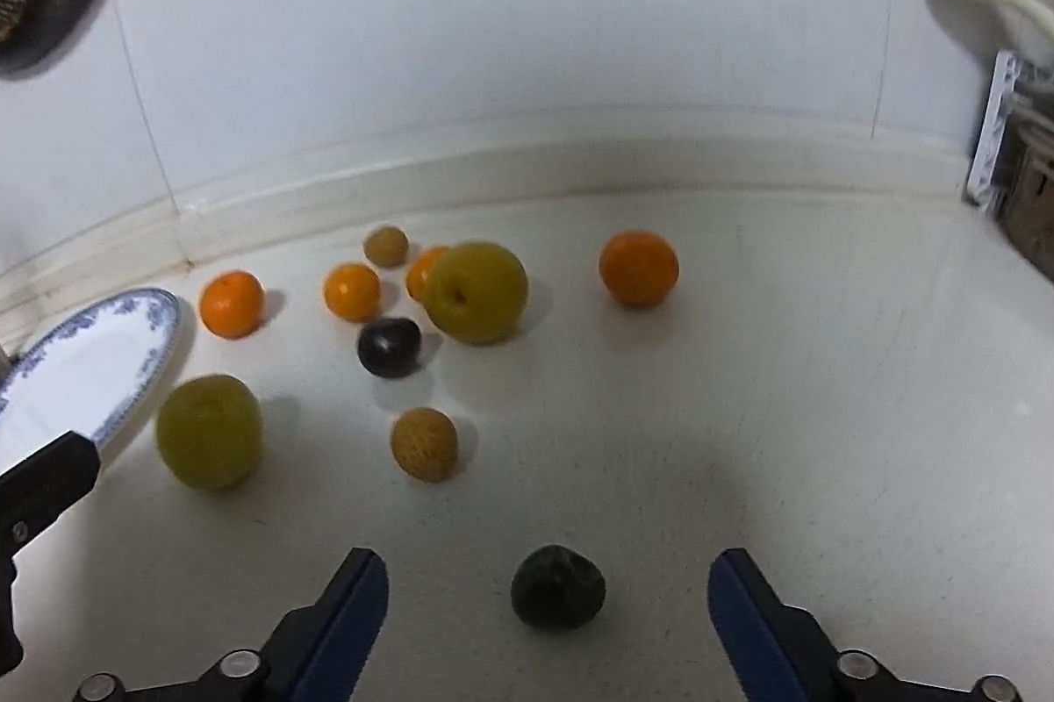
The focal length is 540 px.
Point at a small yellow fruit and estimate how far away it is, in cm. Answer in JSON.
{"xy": [425, 434], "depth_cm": 19.0}
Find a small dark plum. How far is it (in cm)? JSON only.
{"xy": [556, 590], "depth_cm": 14.7}
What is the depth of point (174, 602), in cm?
16.3
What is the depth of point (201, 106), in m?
0.28
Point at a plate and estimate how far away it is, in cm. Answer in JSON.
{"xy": [93, 368], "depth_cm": 26.7}
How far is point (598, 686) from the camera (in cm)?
14.4
